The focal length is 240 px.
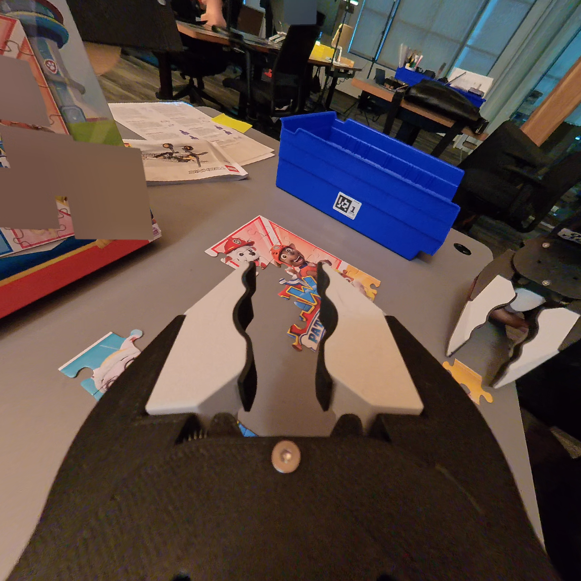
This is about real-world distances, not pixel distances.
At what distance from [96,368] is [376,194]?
14.65 inches

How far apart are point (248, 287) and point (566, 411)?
0.478 meters

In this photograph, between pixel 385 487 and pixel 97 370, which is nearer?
pixel 385 487

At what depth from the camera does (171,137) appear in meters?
0.453

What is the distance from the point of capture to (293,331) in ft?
0.795

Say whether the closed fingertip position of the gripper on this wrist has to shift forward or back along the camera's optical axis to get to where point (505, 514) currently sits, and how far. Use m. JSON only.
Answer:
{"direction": "back", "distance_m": 0.107}

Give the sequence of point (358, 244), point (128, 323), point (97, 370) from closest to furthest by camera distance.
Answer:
point (97, 370)
point (128, 323)
point (358, 244)

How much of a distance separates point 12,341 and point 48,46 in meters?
0.198

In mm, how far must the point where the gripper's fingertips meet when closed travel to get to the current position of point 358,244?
258

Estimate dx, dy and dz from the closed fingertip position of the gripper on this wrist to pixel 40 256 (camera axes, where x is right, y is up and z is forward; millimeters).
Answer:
(-182, 10, 24)

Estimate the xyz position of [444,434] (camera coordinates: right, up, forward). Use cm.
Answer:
(3.7, -3.4, 5.8)

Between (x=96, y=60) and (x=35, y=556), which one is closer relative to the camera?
(x=35, y=556)

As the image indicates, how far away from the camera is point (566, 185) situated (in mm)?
1329

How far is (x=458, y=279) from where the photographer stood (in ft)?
1.282

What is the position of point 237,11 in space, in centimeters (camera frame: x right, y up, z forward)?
(-82.1, 437.2, 381.3)

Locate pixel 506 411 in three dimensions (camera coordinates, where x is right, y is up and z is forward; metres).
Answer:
(0.217, -0.122, 0.245)

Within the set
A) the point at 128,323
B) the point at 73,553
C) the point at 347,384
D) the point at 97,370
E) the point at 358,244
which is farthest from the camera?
the point at 358,244

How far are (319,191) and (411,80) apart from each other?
2.276 meters

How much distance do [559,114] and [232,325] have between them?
9.596 ft

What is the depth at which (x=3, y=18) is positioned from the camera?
139mm

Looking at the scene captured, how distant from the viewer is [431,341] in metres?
0.285

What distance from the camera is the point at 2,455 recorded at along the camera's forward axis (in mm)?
136

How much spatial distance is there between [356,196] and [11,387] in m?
0.407

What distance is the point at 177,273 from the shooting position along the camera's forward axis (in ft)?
0.827

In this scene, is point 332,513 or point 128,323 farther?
point 128,323

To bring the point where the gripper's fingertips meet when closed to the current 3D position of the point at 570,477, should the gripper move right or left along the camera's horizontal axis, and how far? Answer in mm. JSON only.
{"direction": "right", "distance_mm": 281}

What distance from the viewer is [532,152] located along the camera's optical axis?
1.760 m
